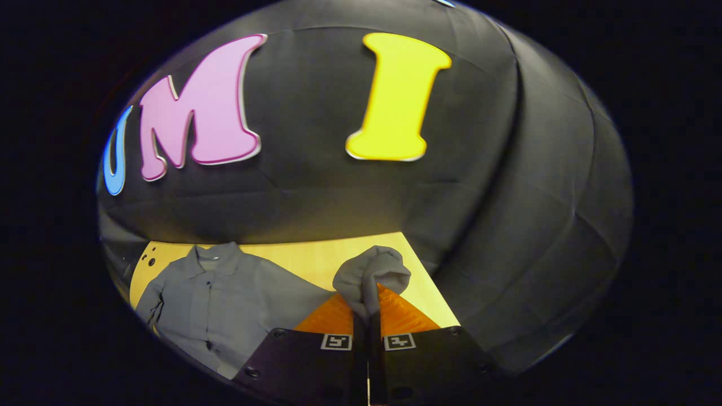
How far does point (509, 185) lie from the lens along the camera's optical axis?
41.2 centimetres

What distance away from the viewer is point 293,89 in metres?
0.212

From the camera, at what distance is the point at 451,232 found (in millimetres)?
554

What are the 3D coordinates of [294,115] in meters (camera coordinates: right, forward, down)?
(-0.113, 0.249, -0.173)

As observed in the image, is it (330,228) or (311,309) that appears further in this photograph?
(330,228)

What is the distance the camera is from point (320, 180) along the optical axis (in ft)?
1.189

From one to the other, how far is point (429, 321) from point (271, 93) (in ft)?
1.175

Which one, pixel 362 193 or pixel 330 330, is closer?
pixel 330 330

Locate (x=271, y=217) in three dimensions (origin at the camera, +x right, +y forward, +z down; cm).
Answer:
(-23.0, 41.5, 2.9)

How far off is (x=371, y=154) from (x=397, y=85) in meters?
0.161

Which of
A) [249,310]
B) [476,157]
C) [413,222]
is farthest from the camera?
[413,222]

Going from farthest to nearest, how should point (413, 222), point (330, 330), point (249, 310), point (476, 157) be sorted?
point (413, 222) → point (476, 157) → point (249, 310) → point (330, 330)

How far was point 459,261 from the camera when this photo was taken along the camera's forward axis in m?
0.565

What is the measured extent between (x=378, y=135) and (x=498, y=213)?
454 mm

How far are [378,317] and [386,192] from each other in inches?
14.28

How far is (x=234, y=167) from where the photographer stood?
0.929 ft

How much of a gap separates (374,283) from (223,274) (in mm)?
480

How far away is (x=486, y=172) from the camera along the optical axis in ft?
1.428

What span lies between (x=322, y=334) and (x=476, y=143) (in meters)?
0.485

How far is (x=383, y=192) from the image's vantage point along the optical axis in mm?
428

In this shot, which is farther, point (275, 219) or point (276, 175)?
point (275, 219)

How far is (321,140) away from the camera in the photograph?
11.59 inches

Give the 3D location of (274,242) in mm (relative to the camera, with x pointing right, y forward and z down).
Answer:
(-269, 503, 120)
